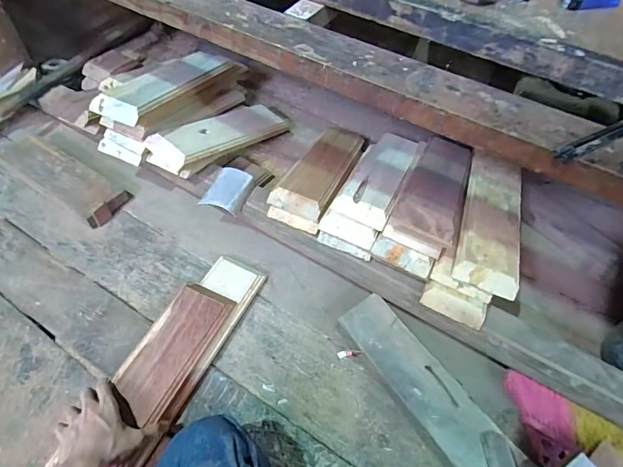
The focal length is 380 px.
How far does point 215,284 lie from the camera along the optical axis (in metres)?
0.74

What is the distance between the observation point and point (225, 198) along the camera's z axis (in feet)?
2.53

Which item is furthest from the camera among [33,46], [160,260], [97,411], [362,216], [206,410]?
[33,46]

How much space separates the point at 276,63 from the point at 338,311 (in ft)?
1.55

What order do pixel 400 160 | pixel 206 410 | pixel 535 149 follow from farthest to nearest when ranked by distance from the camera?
pixel 400 160 → pixel 206 410 → pixel 535 149

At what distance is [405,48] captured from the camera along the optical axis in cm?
130.9

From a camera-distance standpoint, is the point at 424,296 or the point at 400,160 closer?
the point at 424,296

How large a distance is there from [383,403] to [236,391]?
0.846 feet

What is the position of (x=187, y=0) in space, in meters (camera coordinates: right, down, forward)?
(-0.171, -0.318, 0.518)

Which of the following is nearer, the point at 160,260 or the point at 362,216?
the point at 362,216

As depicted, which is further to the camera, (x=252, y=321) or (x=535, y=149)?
(x=252, y=321)

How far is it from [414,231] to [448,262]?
9.8cm

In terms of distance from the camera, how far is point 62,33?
40.81 inches

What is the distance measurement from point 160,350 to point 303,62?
0.50 metres

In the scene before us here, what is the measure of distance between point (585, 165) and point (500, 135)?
8.1 centimetres

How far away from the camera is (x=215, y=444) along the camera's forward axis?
0.46 m

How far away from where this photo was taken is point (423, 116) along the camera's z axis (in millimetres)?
441

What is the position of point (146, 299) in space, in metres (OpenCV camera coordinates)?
(-0.328, 0.132, 0.746)

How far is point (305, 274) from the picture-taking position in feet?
2.65

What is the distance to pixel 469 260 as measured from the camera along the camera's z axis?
67.1 cm

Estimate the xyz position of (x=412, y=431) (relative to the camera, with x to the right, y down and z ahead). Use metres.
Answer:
(0.169, 0.333, 0.657)

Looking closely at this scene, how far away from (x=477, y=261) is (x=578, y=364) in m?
0.23

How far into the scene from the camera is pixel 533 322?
82.0 centimetres
